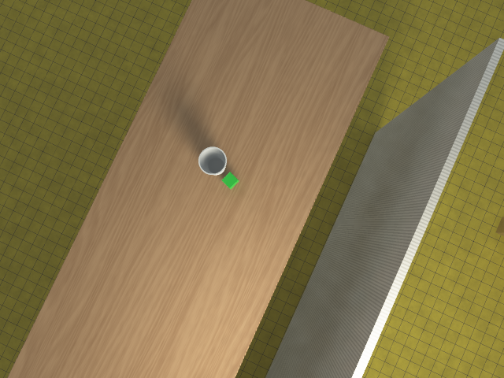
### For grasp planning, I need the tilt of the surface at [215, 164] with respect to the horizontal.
0°.

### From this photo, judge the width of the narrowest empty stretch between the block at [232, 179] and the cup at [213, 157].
14 millimetres.

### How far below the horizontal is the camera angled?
86°.

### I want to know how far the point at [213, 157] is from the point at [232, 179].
88 millimetres.

